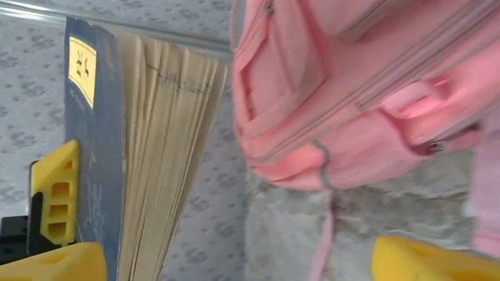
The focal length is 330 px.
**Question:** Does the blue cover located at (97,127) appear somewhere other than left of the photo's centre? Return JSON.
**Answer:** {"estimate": "no"}

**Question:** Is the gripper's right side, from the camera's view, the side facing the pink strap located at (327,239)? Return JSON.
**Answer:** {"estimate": "yes"}

